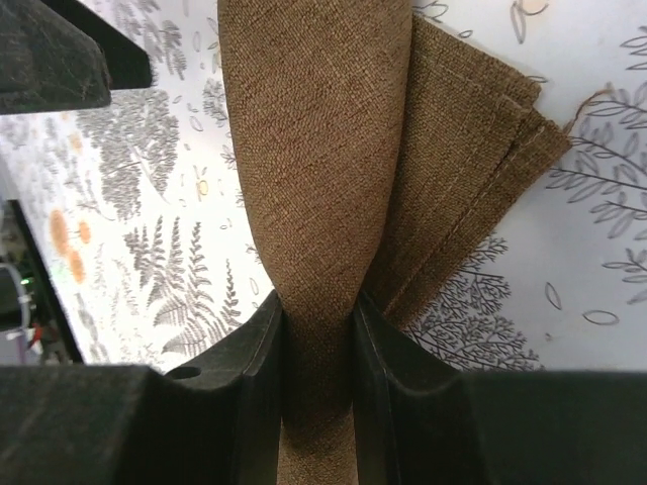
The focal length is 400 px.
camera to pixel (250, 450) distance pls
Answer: Estimated at 67 millimeters.
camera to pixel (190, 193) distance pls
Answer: Estimated at 213 millimeters.
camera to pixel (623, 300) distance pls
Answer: Estimated at 102 millimeters.
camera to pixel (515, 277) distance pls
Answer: Estimated at 117 millimeters.
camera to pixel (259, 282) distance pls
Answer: Estimated at 188 millimeters.
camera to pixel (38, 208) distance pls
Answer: Estimated at 365 millimeters.
